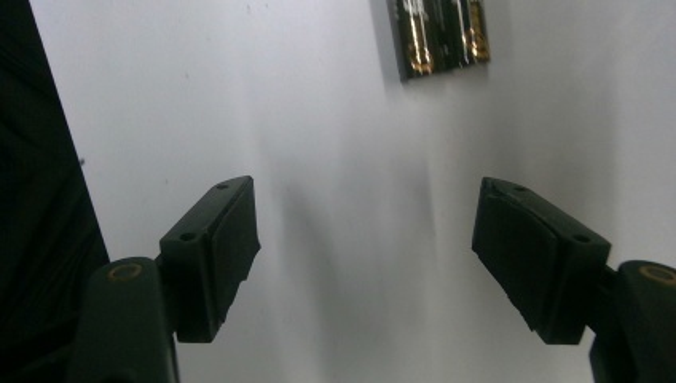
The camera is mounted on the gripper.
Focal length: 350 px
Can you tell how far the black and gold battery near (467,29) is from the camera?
About 102 mm from the camera.
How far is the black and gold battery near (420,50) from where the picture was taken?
I'd estimate 103 mm.
